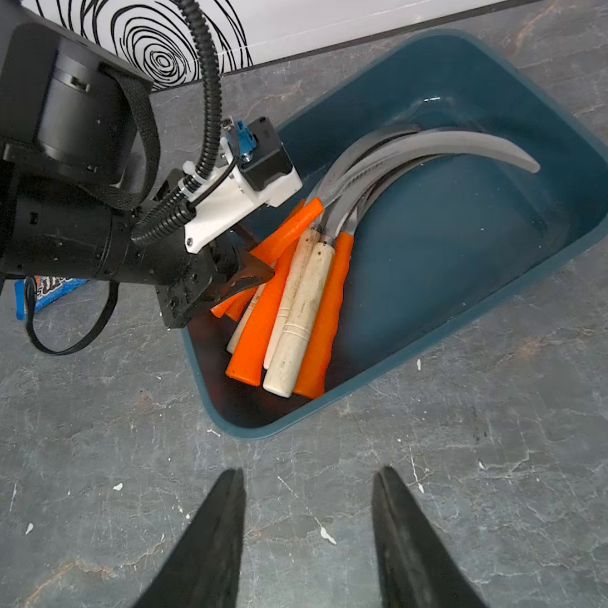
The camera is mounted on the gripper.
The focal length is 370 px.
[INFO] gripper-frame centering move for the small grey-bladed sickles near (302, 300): left 1 cm, down 7 cm
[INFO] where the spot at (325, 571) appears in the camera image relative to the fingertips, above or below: below
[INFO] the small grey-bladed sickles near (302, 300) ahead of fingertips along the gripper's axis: 21 cm
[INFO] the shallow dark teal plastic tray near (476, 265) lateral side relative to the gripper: right
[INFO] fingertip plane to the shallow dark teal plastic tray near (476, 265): 24 cm
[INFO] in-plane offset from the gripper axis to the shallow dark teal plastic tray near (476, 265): right 15 cm, down 5 cm
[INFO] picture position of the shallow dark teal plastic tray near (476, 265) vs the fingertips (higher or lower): higher
